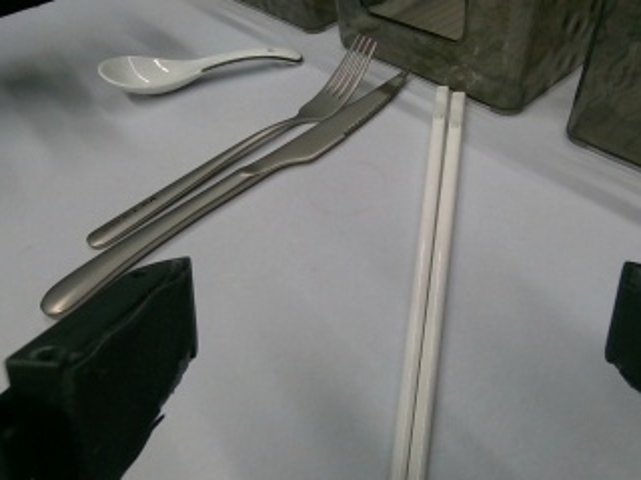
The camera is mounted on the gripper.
Find the depth of the white chopsticks located at (x=429, y=271). 171mm
Find the depth of pixel (x=203, y=419). 149mm
Find the depth of pixel (x=591, y=63). 180mm
Find the depth of pixel (x=339, y=133). 239mm
Find the depth of pixel (x=173, y=153). 263mm
Find the depth of pixel (x=405, y=443). 131mm
